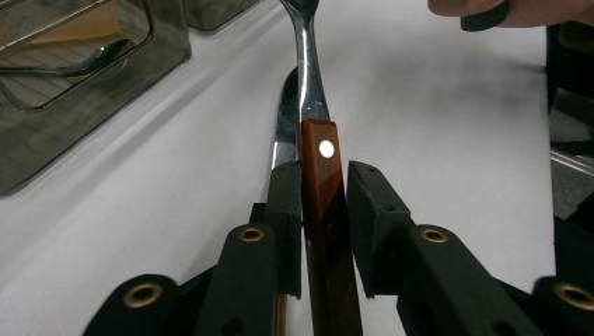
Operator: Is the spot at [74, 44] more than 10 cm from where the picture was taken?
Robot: Yes.
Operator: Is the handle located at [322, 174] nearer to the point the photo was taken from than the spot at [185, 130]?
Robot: Yes.
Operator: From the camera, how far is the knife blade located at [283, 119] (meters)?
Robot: Looks like 0.197 m.
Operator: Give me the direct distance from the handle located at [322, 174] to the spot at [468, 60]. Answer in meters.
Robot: My estimate is 0.244 m.
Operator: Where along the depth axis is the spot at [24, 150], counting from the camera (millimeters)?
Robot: It's 147 mm away.
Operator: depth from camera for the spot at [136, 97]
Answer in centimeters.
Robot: The depth is 19.8 cm.
